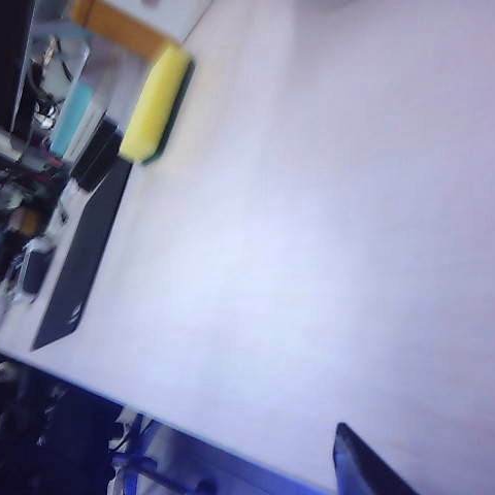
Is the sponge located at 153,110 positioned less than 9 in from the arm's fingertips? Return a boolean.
False
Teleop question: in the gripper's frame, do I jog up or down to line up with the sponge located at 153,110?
Down
